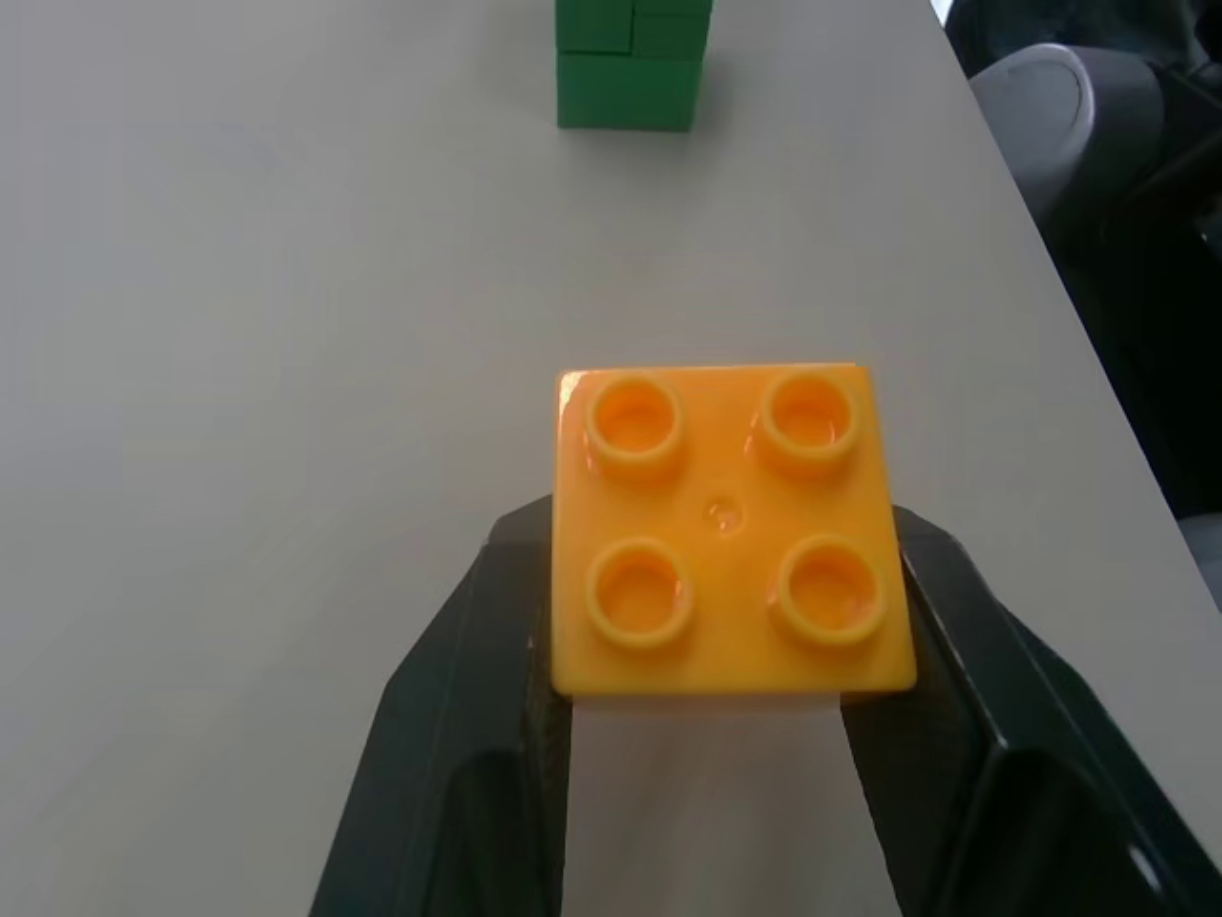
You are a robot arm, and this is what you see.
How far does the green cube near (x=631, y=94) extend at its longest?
3.2 cm
